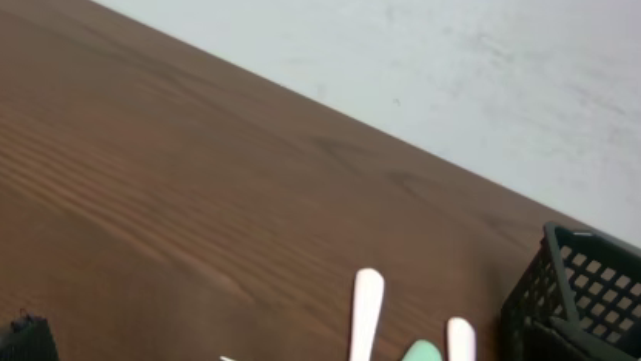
how much distance between gripper fingers and the black basket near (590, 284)
Answer:
The fingertips are 0.37 meters from the black basket.
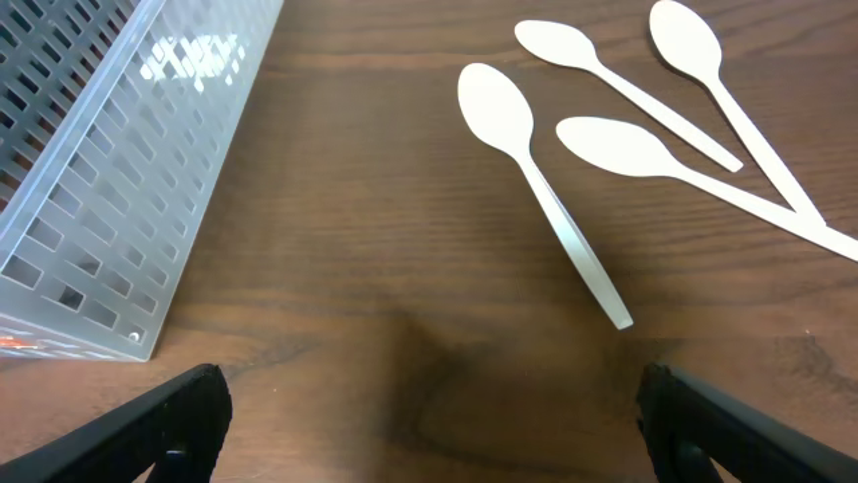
how much distance between gripper fingers and the white basket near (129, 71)
Answer:
The fingertips are 0.18 meters from the white basket.
